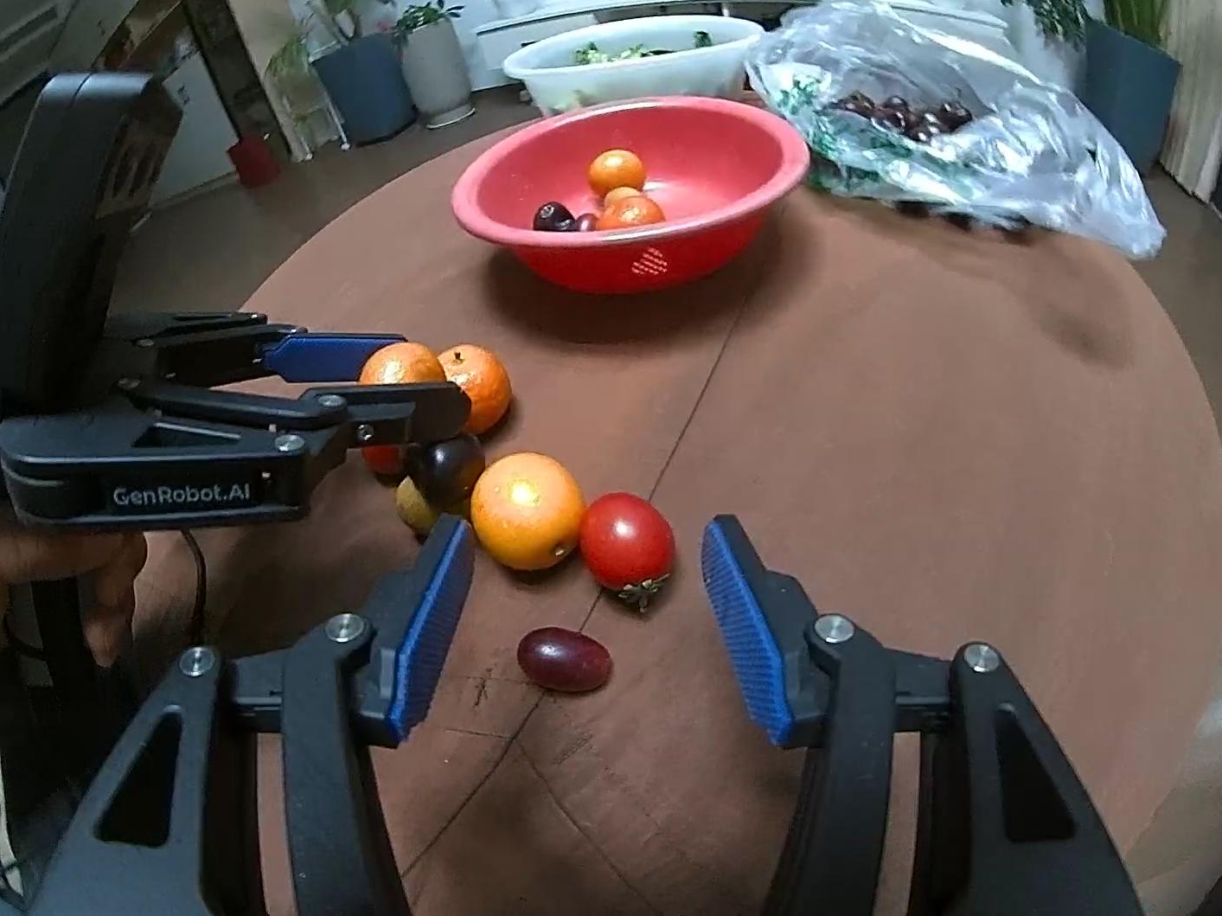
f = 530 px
How wide should I open the fingers to get around the tomato? Answer in inches. Digits only.
=> 1.2
How far from the camera would you say the grape is? Answer in inches. Digits only.
=> 5.5
